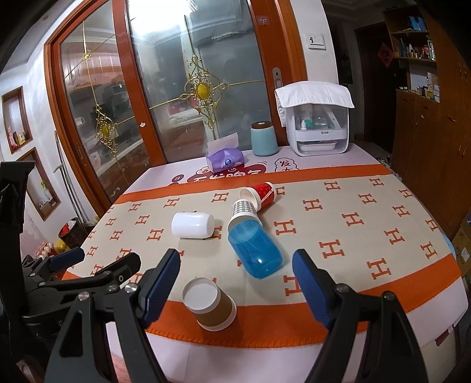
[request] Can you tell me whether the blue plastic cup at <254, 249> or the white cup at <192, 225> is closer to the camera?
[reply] The blue plastic cup
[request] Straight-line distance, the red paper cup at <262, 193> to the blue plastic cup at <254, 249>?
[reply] About 17.1 cm
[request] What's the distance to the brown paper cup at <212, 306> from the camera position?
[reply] About 20.9 cm
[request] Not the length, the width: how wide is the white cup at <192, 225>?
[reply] About 6.2 cm
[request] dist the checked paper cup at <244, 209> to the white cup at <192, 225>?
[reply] About 12.3 cm
